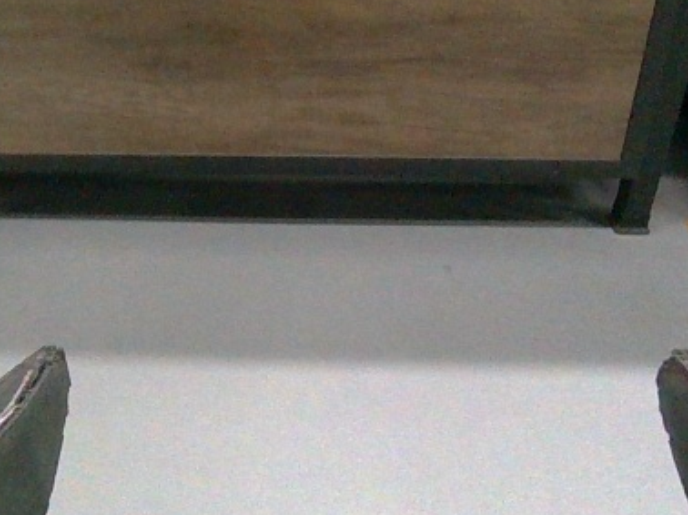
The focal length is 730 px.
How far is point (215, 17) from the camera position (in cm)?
87.6

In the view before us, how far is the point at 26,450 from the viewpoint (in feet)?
0.280

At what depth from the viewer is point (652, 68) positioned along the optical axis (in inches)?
36.51

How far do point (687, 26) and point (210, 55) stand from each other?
0.593 m

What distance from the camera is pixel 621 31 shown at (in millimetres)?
902

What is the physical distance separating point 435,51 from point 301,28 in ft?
0.566

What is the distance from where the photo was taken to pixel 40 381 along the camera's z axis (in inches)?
3.49

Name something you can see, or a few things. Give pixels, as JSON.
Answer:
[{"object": "bare grey floor", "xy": [299, 295]}]

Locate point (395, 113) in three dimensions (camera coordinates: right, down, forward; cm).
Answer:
(6.8, -19.2, 96.0)

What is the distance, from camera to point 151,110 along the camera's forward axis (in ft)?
3.121

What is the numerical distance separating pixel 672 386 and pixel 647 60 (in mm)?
928

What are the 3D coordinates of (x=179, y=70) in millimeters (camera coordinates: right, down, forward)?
(-214, -244, 918)

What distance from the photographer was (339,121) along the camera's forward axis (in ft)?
3.165

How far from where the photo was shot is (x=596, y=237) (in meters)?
1.085
